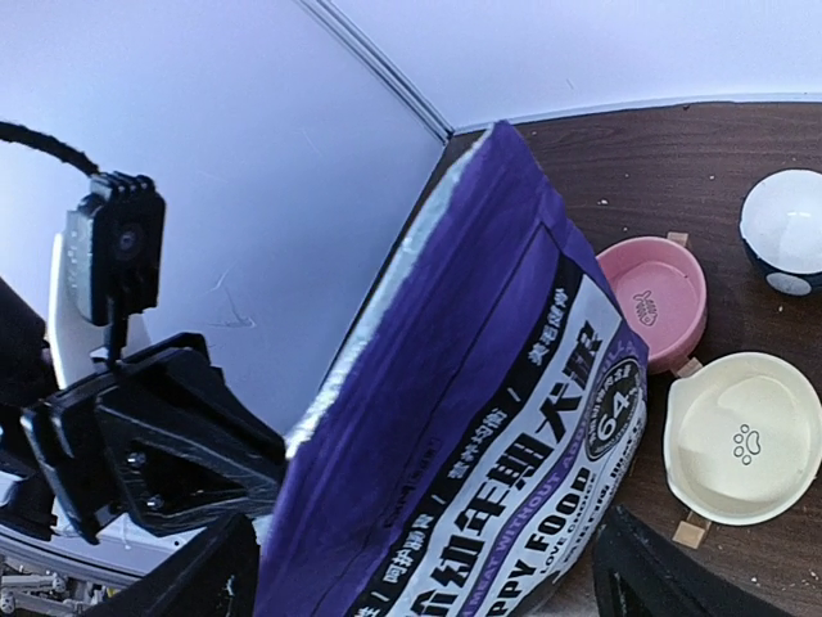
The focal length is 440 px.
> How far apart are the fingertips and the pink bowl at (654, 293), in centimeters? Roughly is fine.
36 centimeters
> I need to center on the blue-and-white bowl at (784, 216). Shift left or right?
Right
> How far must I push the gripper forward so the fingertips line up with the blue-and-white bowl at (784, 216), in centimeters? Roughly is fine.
24 centimeters
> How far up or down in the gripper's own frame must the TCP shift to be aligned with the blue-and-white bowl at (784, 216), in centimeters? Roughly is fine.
4 centimeters up
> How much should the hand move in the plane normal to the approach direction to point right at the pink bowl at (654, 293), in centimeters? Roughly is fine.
22 centimeters right, then 5 centimeters down
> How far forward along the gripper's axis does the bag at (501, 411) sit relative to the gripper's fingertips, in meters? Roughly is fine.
0.07 meters
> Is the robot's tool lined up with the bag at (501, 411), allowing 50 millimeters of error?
Yes
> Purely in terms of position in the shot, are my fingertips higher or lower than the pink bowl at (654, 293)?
Lower
